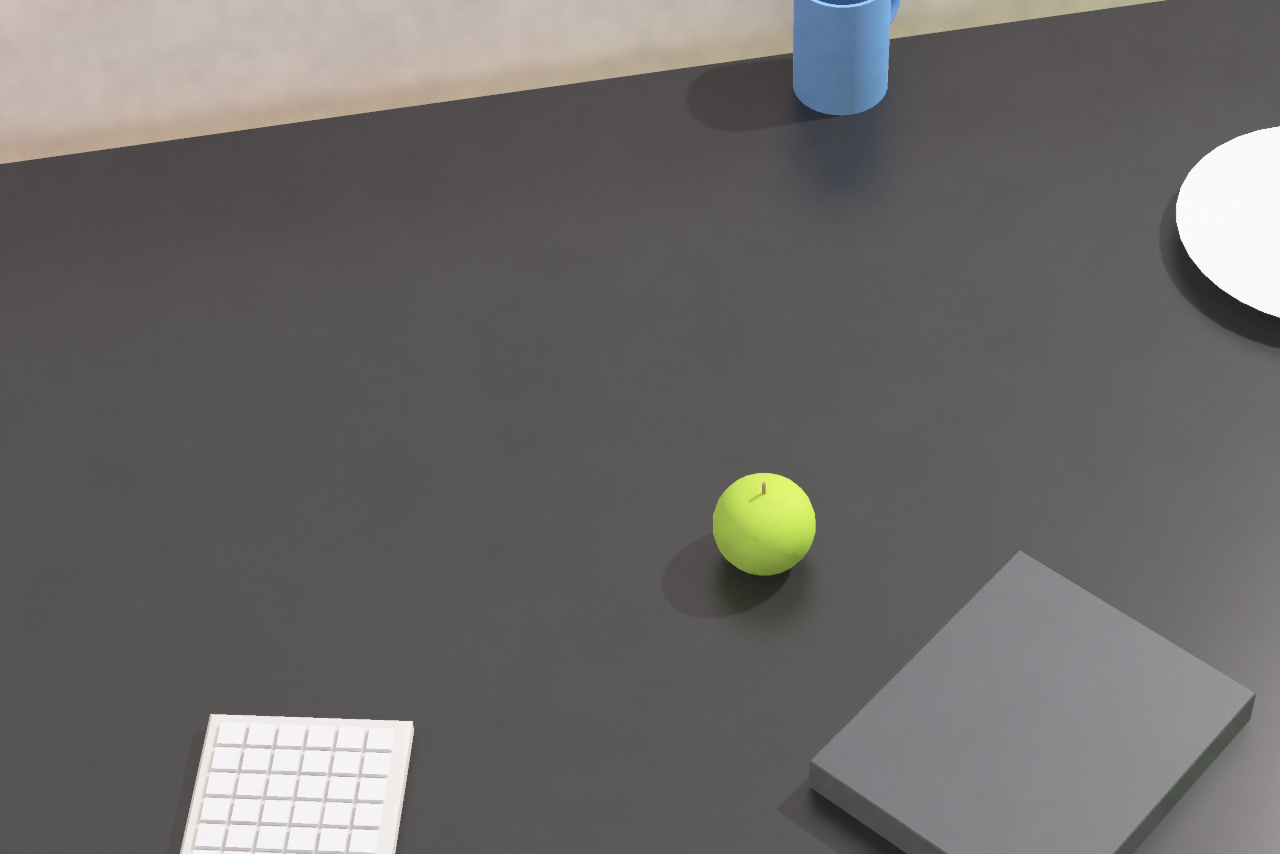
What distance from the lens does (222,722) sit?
5.512 ft

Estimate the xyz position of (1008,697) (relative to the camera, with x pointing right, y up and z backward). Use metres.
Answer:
(0.230, -0.169, -1.656)

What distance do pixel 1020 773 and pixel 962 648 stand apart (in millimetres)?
100

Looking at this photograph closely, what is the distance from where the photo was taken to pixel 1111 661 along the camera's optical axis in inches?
65.80

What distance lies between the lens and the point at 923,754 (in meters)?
1.630

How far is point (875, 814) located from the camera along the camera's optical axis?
161.2cm

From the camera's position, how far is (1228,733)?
164.7cm

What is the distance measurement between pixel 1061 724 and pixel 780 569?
21.5 cm

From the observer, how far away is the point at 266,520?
5.949 feet

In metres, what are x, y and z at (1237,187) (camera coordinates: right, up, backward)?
(0.446, 0.179, -1.984)

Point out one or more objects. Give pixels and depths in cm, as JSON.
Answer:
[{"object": "box", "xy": [1032, 728], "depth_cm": 163.9}]

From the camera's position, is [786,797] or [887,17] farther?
[887,17]

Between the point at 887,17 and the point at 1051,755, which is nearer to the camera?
the point at 1051,755

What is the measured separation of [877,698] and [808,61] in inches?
23.30

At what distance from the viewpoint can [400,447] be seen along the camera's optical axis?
1853 mm

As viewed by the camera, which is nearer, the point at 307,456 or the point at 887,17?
the point at 307,456

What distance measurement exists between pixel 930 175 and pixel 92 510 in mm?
675

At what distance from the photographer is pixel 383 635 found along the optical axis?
68.62 inches
